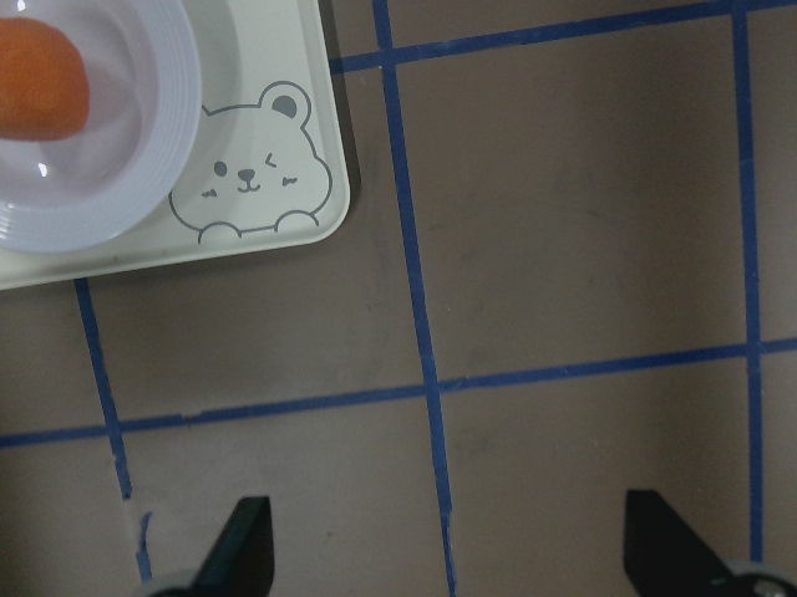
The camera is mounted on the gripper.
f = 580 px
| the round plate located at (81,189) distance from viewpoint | 40.4 centimeters |
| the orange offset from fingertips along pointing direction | 20.1 centimeters |
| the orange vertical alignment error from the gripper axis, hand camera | 17.7 centimeters up |
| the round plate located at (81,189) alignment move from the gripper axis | 23.8 centimeters left and 11.2 centimeters up |
